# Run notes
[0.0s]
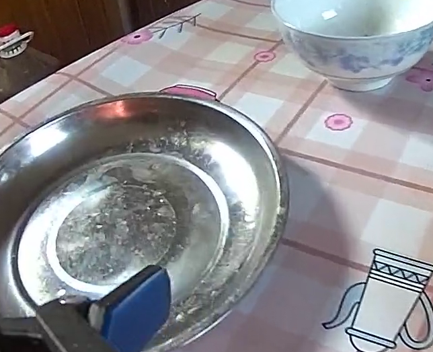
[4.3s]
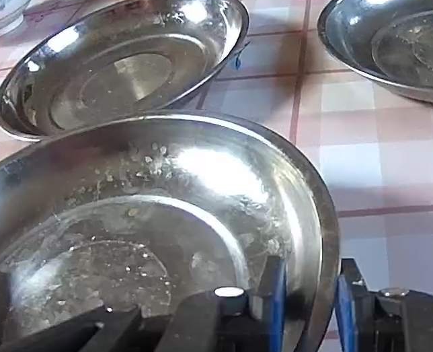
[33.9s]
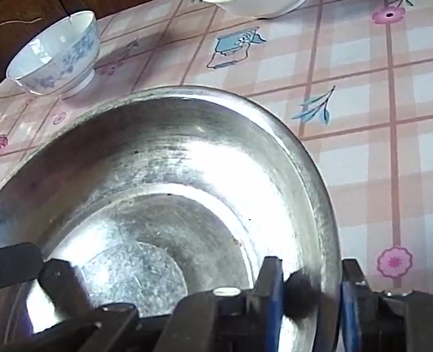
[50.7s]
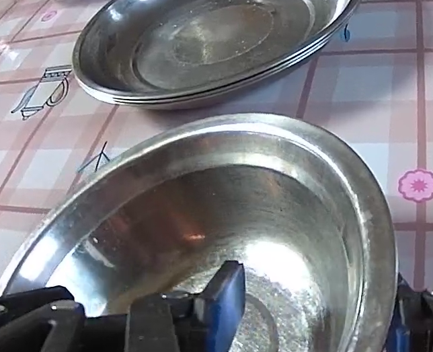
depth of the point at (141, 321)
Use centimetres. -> Depth: 8.7 centimetres.
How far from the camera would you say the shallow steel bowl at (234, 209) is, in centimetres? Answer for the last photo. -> Somewhere near 18.5 centimetres.
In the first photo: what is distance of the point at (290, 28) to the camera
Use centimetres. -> 32.4 centimetres, roughly.
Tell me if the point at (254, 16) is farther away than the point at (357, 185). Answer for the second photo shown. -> yes
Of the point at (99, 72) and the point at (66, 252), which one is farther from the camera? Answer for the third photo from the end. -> The point at (99, 72), it's more distant.
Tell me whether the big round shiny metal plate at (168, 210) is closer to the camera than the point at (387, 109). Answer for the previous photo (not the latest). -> yes
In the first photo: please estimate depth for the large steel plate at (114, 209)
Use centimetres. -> 31.9 centimetres from the camera.
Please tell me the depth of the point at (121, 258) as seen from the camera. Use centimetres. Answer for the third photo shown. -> 21.2 centimetres, roughly.
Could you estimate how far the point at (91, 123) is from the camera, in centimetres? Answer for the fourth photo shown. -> That's 34.2 centimetres.
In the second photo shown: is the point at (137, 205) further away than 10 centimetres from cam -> yes
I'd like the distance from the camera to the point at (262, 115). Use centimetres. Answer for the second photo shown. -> The camera is 32.0 centimetres from the point at (262, 115).
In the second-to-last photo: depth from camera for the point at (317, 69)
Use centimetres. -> It's about 40.6 centimetres away.
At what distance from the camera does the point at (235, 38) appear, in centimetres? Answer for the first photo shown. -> It's 46.4 centimetres away.
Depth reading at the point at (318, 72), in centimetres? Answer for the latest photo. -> The point at (318, 72) sits about 30.0 centimetres away.
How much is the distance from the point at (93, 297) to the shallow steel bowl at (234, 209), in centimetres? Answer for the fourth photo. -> It's about 6.7 centimetres.
